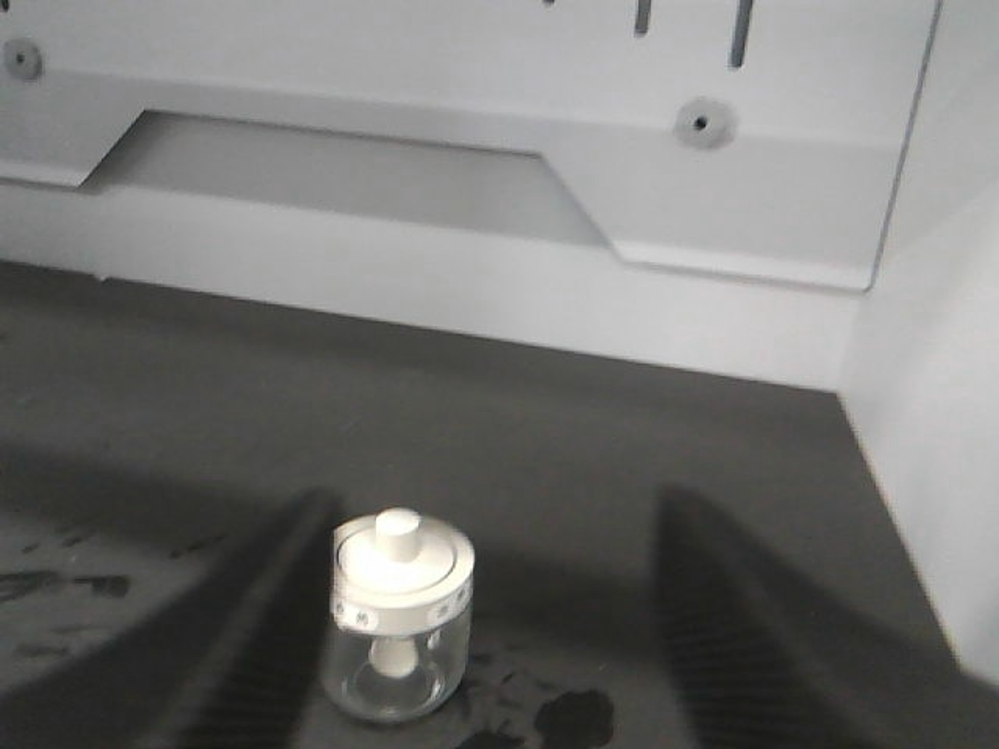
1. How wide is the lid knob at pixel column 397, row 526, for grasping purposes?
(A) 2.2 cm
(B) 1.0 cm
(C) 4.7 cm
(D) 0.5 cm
A
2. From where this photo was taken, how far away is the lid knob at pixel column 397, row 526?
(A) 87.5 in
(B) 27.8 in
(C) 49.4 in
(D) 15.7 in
D
